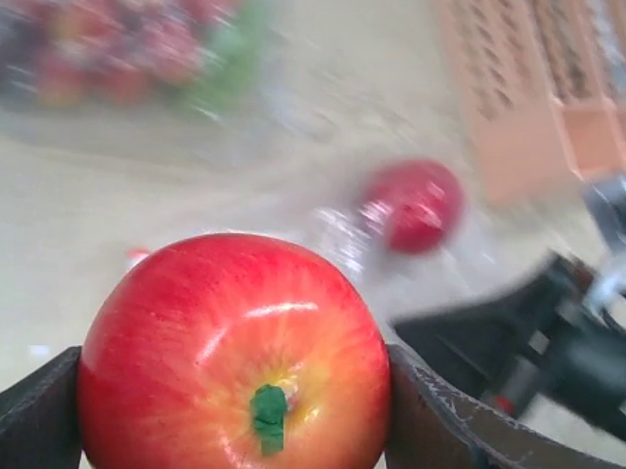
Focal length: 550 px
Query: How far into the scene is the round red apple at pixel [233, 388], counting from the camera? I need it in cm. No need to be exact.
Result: The depth is 10cm.
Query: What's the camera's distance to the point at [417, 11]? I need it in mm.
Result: Roughly 541mm.
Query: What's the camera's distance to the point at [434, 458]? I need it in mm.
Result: Approximately 97mm.
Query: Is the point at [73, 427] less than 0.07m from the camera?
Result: no
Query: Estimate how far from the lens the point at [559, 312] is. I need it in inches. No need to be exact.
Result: Maybe 12in.
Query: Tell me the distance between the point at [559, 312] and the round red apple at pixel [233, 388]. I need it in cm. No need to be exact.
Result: Approximately 26cm.
